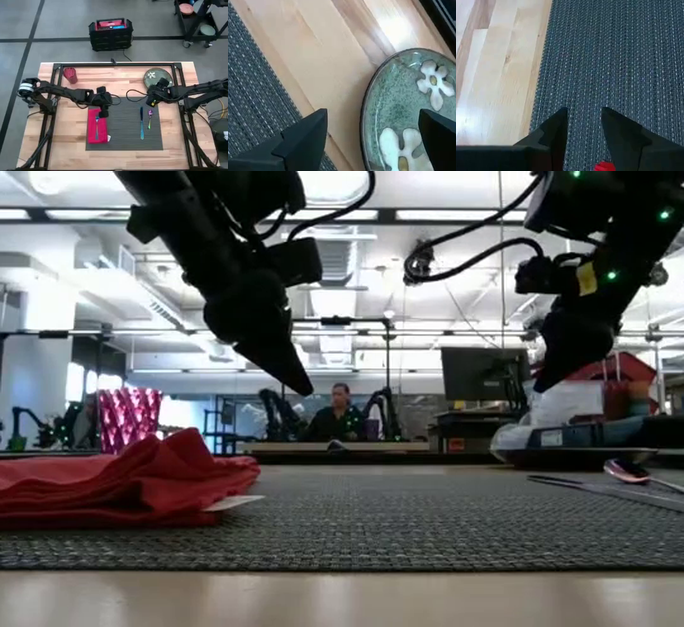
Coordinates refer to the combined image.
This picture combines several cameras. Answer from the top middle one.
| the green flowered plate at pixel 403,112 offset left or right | right 42 mm |
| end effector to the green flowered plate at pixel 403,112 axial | 115 mm |
